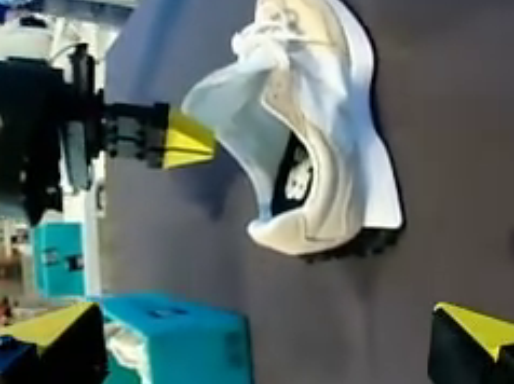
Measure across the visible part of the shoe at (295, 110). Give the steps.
True size ~ 20.8 cm
Edge pixels: (250, 25), (360, 233)
Apparent size = sqrt((360 - 250)**2 + (233 - 25)**2) = 235 px
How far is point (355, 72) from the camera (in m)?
0.39
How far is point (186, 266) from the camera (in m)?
0.71
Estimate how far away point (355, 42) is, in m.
0.40
